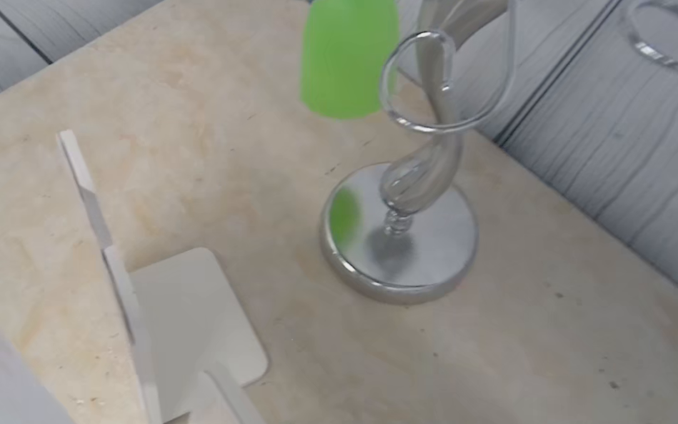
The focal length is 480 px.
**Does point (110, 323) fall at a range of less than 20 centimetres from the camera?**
No.

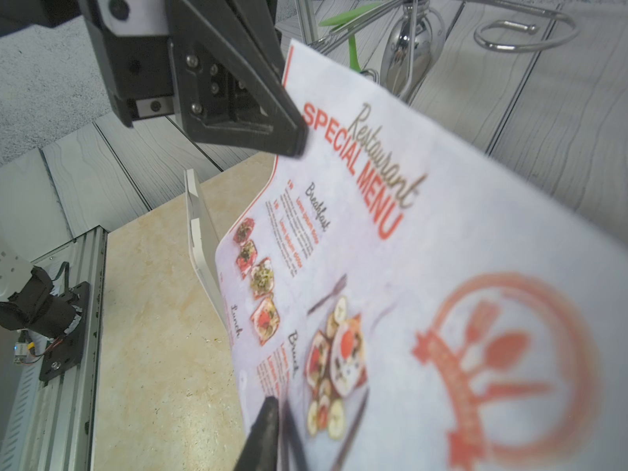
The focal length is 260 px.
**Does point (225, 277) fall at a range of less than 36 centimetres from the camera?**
Yes.

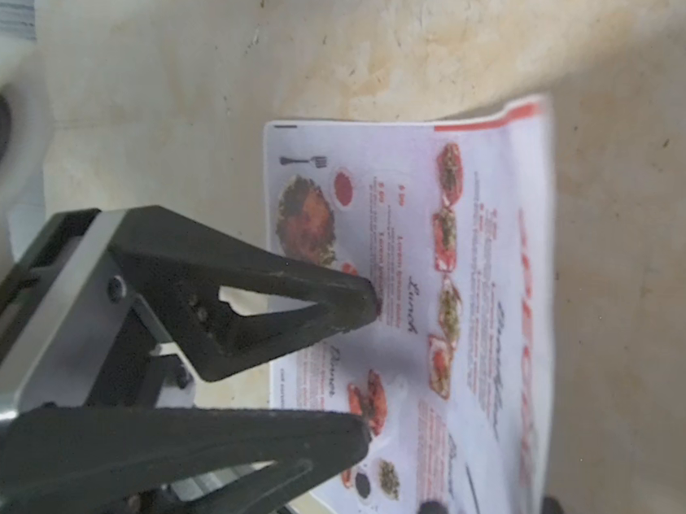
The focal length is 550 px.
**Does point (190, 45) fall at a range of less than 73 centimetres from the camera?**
Yes.

